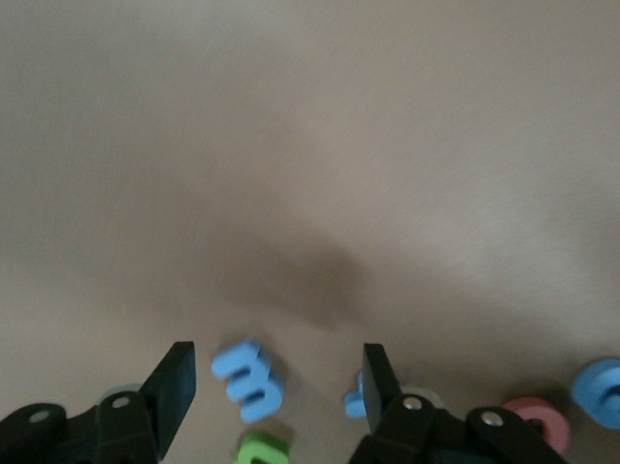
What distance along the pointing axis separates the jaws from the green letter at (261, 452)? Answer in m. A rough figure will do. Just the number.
0.03
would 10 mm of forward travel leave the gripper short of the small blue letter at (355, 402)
Yep
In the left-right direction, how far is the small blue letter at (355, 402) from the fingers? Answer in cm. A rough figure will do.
right: 3
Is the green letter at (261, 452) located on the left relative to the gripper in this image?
Yep
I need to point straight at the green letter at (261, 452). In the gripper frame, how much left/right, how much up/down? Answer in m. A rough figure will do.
left: 0.01; down: 0.06
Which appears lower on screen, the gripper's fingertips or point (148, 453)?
Point (148, 453)
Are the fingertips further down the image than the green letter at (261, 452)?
Nope
